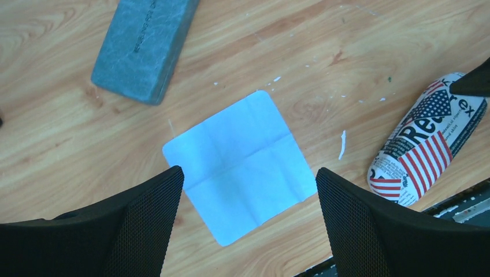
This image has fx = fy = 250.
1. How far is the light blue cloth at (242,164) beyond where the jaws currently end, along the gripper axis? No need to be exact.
Something like 0.08 m.
